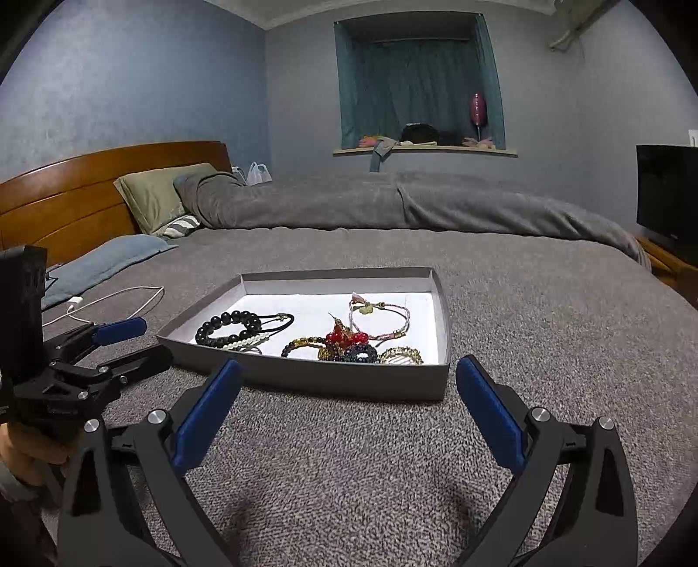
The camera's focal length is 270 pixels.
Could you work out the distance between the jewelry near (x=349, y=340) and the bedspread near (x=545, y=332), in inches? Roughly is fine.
8
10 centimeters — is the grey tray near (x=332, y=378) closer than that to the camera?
No.
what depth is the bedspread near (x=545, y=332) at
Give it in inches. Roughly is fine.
9
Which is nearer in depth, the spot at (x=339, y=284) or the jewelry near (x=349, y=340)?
jewelry near (x=349, y=340)
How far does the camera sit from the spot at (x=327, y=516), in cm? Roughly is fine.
10
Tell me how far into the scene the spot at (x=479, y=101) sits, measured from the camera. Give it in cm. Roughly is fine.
193
